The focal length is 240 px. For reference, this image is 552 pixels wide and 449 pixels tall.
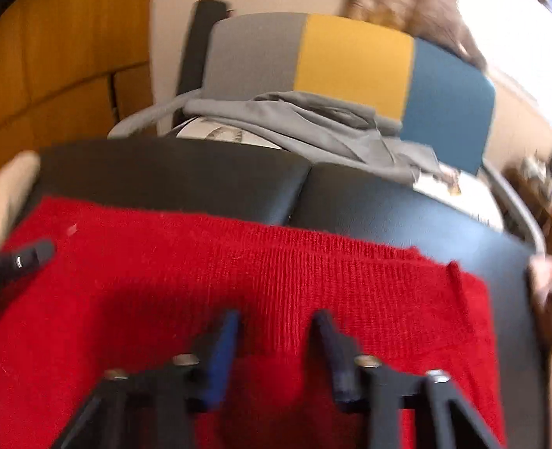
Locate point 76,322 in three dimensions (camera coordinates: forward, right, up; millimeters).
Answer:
(96, -119, -54)

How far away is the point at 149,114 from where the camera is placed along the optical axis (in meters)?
0.621

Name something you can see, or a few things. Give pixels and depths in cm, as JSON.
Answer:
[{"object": "chair", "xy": [353, 70], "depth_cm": 66.0}]

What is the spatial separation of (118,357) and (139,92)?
1.436 metres

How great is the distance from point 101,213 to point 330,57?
32.34 inches

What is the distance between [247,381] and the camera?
0.092m

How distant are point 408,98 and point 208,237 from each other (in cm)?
82.7

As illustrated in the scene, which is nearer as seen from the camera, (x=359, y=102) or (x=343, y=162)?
(x=343, y=162)

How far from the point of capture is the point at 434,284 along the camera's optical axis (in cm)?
14.4

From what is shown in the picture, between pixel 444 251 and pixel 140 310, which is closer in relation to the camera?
pixel 140 310

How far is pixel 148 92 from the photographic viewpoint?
3.679 feet

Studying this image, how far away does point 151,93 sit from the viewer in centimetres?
115.2

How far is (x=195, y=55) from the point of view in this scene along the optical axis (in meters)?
0.827

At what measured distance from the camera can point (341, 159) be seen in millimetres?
546

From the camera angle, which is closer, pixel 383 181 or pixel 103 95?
pixel 383 181

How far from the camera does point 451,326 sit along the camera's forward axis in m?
0.120

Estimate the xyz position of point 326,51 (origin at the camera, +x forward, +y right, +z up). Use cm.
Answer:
(65.4, 17.2, 60.3)

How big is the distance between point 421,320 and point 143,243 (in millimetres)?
188
